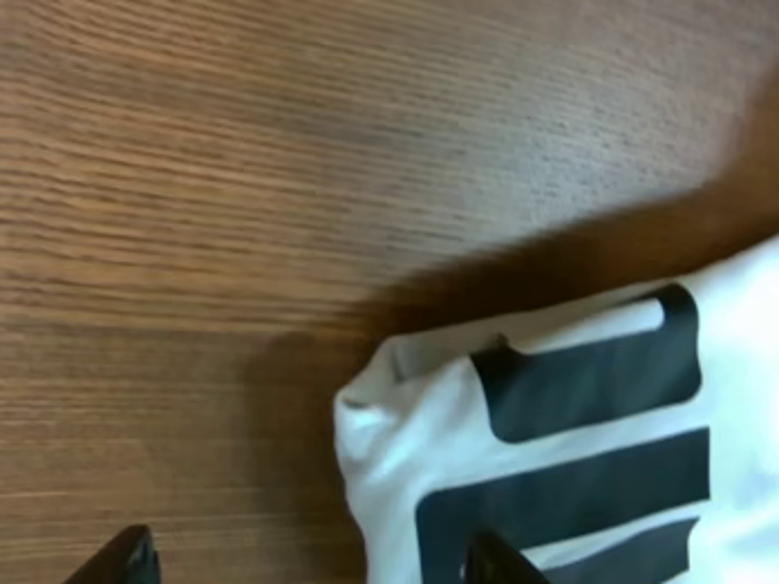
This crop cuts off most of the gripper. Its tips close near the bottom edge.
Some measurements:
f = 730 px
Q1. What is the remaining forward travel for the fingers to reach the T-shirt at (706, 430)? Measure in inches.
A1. The T-shirt at (706, 430) is 3.6 inches ahead.

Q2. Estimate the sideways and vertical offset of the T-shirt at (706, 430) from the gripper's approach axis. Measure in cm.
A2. You'd move 10.6 centimetres to the right and 4.4 centimetres down.

